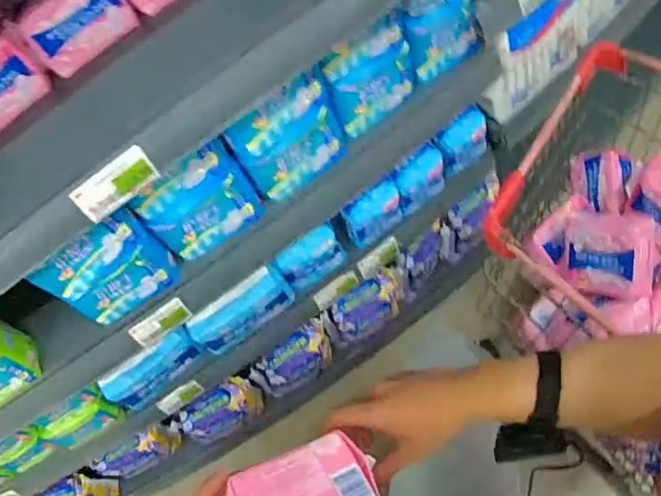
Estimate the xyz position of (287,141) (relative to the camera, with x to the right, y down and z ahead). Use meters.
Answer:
(-0.048, -0.123, 0.640)

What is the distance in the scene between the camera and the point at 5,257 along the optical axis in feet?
1.52

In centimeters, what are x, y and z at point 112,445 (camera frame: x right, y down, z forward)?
(-37.8, 36.9, 91.6)

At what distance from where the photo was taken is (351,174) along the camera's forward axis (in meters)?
0.78

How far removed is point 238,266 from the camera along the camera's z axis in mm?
761

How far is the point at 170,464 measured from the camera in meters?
1.03

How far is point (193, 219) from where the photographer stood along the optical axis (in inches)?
25.59

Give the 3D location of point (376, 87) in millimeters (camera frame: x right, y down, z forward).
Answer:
(66, -198, 689)

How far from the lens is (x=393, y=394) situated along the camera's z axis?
0.49m

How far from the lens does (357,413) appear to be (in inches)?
19.33

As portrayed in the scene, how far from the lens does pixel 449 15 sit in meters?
0.69

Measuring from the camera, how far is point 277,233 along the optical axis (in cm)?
76.4
